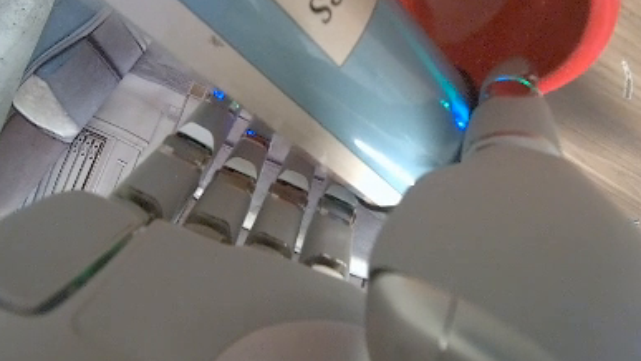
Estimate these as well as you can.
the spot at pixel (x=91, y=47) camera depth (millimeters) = 577
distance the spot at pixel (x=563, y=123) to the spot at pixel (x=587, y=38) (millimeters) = 194
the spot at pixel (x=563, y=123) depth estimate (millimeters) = 281
